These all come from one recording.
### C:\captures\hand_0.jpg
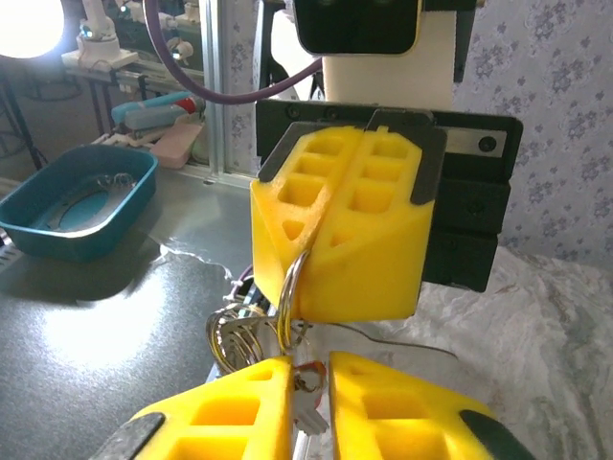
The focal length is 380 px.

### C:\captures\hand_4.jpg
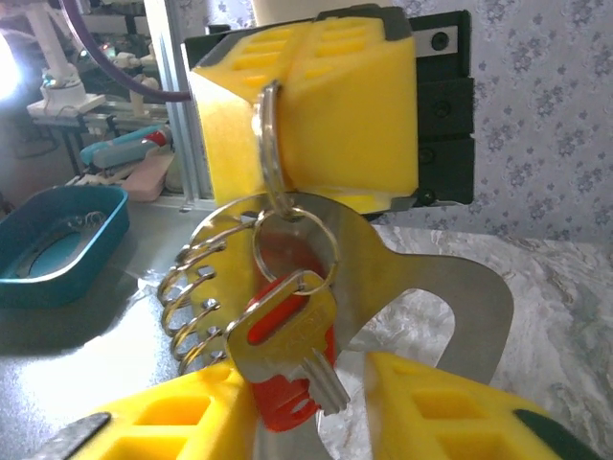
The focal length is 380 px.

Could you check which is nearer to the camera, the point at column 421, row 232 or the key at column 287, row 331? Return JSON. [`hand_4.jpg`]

{"estimate": "key at column 287, row 331"}

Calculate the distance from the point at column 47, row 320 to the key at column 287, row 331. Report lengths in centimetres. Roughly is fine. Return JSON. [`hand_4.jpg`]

{"estimate_cm": 55}

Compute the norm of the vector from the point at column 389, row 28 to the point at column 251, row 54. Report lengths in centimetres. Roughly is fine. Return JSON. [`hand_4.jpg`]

{"estimate_cm": 3}

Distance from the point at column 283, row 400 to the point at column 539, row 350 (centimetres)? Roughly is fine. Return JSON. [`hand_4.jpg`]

{"estimate_cm": 50}

